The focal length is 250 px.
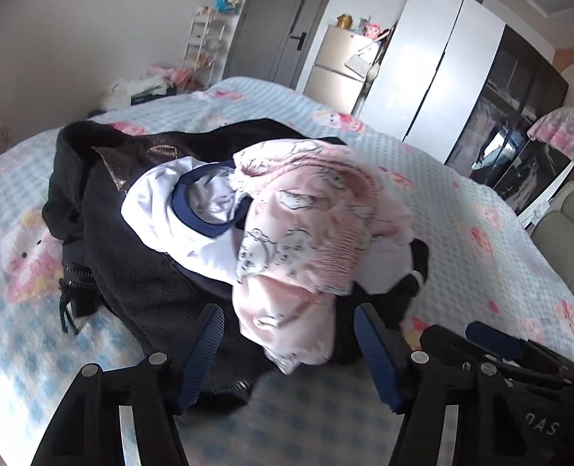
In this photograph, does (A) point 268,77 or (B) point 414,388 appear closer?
(B) point 414,388

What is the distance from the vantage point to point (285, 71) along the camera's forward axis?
2.232 meters

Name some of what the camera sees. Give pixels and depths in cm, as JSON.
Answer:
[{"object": "white shelf rack", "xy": [206, 49], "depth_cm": 190.9}, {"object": "bed", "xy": [335, 433], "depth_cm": 16.8}, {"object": "navy collar", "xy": [179, 209], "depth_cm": 17.5}, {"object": "pink printed garment", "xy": [306, 233], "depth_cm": 16.9}]

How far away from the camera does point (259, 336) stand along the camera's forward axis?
15.5cm

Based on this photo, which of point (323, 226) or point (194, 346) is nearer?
point (194, 346)

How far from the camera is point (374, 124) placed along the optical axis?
5.852 ft

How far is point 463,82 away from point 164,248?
2.175 metres

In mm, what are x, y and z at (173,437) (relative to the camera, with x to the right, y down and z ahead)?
(-27, 48, 41)

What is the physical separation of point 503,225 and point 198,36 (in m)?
2.673

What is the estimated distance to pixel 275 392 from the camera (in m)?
0.189

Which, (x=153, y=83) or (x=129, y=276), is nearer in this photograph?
(x=129, y=276)

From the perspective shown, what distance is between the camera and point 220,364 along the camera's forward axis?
0.537 feet

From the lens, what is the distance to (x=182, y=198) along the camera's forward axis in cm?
18.1

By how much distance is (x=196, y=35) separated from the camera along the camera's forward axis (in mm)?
1713

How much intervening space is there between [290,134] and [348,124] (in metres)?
0.651

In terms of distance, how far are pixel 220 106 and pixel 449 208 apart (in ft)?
2.716

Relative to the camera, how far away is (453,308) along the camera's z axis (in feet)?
1.209

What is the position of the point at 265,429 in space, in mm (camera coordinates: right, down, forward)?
(-18, 156, 157)
